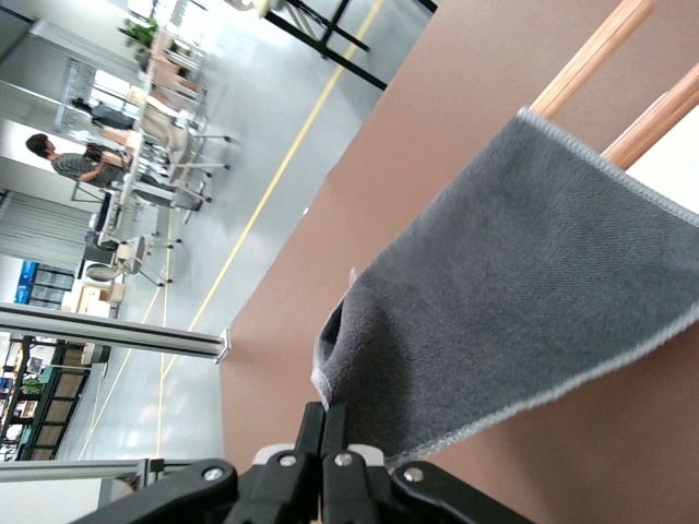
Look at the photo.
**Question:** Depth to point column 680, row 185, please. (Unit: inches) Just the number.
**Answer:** 11.2

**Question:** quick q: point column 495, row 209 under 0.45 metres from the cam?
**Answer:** yes

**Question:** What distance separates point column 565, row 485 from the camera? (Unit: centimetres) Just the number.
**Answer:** 30.1

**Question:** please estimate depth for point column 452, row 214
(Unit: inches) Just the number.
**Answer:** 8.1

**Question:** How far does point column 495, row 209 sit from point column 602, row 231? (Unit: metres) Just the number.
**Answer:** 0.046

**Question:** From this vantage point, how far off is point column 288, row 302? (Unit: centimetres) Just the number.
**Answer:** 71.9

